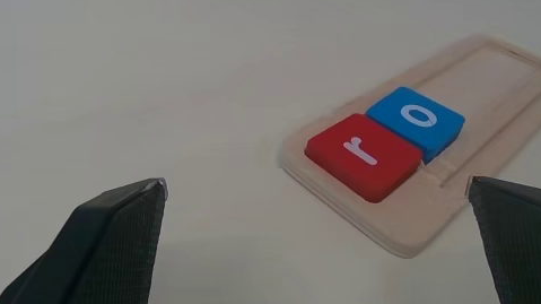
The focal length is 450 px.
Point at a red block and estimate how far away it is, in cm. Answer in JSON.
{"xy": [361, 153], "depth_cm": 16.4}
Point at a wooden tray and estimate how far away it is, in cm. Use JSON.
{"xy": [506, 88], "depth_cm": 22.4}
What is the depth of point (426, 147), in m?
0.17
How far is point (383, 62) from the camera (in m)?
0.23
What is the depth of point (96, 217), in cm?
7.4
